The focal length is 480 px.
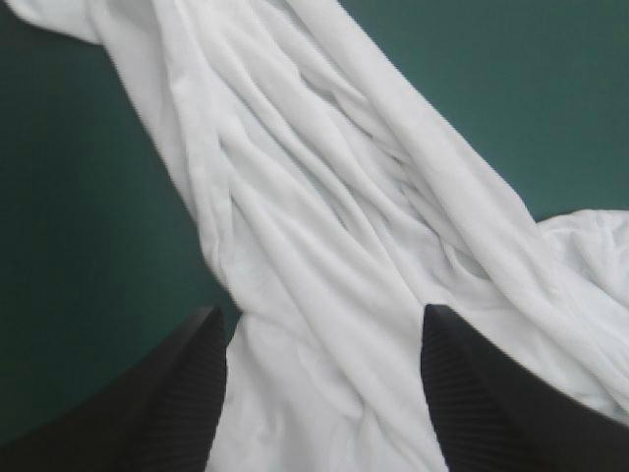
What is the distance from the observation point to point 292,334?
0.839 ft

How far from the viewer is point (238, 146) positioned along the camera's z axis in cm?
25.2

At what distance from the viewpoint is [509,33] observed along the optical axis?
0.273 metres

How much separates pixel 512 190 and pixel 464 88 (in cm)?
6.1

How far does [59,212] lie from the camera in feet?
0.825

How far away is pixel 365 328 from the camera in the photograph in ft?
0.839

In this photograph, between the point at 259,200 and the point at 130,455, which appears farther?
the point at 259,200

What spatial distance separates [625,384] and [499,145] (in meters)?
0.140

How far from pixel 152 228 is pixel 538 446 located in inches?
8.85

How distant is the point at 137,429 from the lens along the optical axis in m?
0.070

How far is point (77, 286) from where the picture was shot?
0.250 meters

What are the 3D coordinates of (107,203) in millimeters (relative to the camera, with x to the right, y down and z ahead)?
(-108, -5, 256)

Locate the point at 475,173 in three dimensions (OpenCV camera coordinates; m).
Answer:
(0.087, -0.021, 0.262)

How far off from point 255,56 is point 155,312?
0.143m

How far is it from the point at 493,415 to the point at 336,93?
0.207 meters

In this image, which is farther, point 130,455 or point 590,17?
point 590,17

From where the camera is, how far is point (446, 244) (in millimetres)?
260

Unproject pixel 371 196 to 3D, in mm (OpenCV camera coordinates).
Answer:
(31, -9, 259)

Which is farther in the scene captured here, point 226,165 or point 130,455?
point 226,165

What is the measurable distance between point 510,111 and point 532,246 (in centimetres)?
7.5

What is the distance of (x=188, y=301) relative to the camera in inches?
10.03
